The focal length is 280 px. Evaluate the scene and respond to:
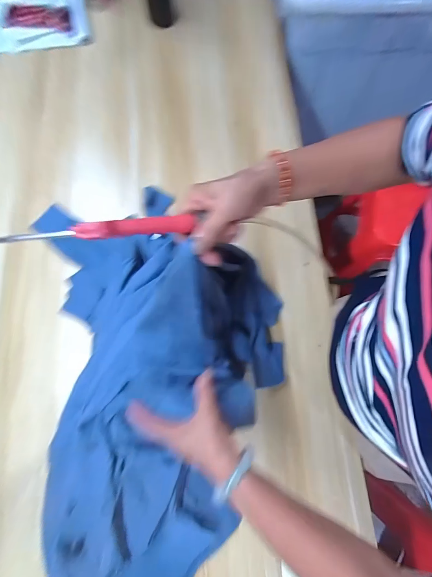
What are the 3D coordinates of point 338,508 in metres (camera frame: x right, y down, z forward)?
(0.227, 0.407, 0.506)

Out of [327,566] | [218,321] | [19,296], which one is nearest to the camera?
[327,566]

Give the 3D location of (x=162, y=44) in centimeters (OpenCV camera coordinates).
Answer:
(-15.9, -72.5, 87.5)

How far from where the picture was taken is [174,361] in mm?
457

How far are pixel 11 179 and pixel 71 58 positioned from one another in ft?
1.092

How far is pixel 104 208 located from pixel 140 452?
28.87 inches

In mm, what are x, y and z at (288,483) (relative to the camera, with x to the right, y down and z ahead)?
(144, 385, 546)

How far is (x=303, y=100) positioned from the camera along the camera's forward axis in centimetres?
108.4

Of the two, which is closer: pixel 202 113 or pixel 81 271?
pixel 81 271

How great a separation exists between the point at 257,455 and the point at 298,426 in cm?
10.9

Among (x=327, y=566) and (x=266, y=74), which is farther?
(x=266, y=74)

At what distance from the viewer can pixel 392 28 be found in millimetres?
807

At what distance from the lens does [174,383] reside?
1.465 feet

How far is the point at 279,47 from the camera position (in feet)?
3.030

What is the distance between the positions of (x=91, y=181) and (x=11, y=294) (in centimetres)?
39.9

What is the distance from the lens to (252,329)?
559 mm

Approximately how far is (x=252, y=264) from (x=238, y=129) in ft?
2.773

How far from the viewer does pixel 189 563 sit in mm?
453

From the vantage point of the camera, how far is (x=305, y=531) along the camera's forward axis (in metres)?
0.284

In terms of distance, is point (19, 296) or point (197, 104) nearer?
point (19, 296)

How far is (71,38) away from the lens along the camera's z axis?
2.583 feet

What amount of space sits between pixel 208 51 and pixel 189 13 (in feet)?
0.350

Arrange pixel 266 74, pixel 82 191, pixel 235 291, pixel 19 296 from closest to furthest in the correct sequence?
1. pixel 235 291
2. pixel 19 296
3. pixel 82 191
4. pixel 266 74
